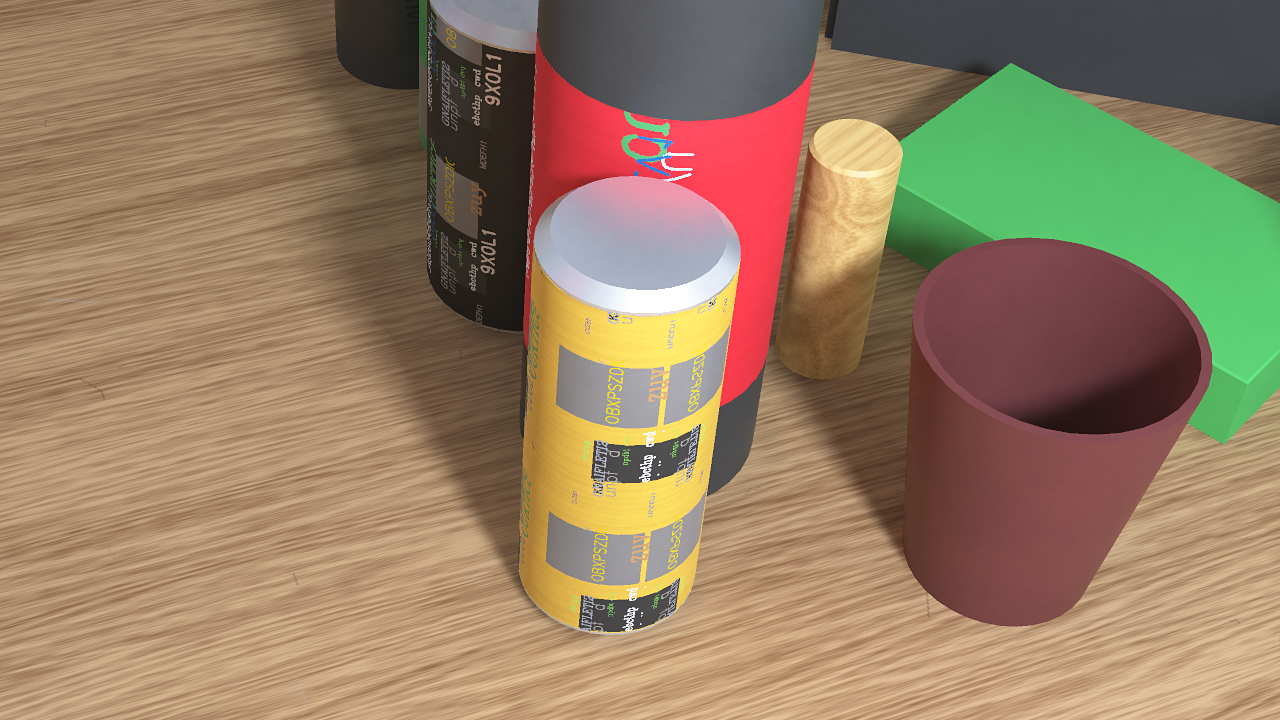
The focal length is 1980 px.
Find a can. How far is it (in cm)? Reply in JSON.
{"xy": [622, 399], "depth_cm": 50.8}
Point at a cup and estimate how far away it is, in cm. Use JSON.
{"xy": [1047, 365], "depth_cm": 60.2}
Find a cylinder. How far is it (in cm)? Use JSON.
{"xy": [837, 247], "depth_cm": 62.3}
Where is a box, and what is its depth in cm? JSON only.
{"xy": [1109, 202], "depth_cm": 69.8}
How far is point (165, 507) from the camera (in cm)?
60.2
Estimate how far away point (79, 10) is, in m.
0.79
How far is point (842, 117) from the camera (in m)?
0.77
